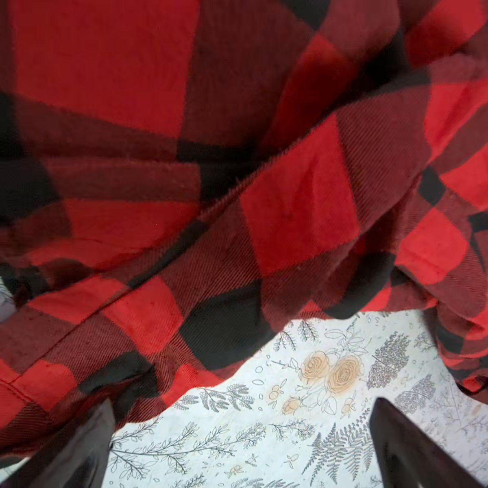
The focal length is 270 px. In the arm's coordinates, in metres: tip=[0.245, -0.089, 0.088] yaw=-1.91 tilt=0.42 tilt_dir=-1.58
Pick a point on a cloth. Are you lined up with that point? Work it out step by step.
Cloth: pixel (71, 131)
Spot straight below the gripper: (187, 300)
Offset right in the image: about -0.041 m
Offset up in the image: about 0.085 m
Image right, in the arm's axes = (cos(yaw), sin(yaw)) = (cos(-1.91), sin(-1.91)) = (-0.333, -0.943)
Image up, in the arm's axes = (-sin(yaw), cos(yaw)) = (0.943, -0.333)
Move = offset right * image right + offset up * image up = -0.041 * (-0.333, -0.943) + 0.085 * (0.943, -0.333) = (0.094, 0.010) m
New position = tip + move = (0.245, -0.089) + (0.094, 0.010) = (0.339, -0.079) m
Length of the move = sqrt(0.094^2 + 0.010^2) = 0.095 m
Lined up (within 0.02 m)? 0.095 >= 0.02, so no
